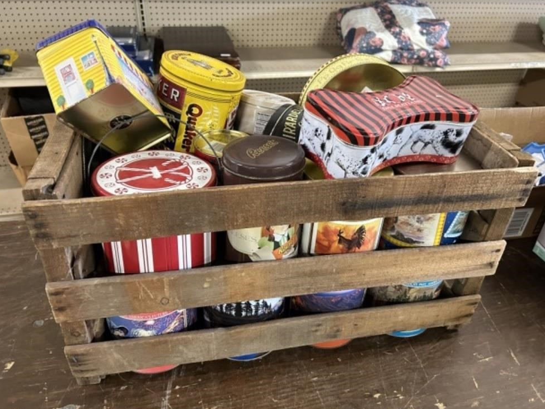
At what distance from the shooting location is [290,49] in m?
2.01

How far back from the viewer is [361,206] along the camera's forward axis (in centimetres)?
86

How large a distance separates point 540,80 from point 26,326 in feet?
8.11

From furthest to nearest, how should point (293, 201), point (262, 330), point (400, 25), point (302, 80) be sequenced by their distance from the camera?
point (302, 80), point (400, 25), point (262, 330), point (293, 201)

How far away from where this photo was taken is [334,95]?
90 cm

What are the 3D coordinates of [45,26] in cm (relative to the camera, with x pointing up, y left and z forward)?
(69, 88, 178)

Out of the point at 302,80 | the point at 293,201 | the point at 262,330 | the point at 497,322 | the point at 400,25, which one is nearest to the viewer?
the point at 293,201

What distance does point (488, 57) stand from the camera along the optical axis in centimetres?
200

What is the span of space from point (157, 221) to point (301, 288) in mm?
329

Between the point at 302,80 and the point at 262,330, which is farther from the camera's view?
the point at 302,80

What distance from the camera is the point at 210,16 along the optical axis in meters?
1.89

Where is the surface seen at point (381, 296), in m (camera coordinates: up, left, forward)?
(-0.22, -0.26, 1.08)

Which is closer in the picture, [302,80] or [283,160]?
[283,160]

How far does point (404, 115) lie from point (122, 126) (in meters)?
0.57

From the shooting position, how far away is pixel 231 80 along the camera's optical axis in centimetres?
96

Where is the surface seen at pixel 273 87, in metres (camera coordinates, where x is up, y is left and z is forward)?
(0.55, -0.01, 2.15)

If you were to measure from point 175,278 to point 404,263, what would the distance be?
1.56 feet

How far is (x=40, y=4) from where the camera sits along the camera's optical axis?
1.73m

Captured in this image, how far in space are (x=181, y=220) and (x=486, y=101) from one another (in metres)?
2.22

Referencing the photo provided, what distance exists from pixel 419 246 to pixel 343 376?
0.34 m

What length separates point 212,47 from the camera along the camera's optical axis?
1.64 m

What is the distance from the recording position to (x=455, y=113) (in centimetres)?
91

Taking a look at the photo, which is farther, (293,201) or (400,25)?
(400,25)
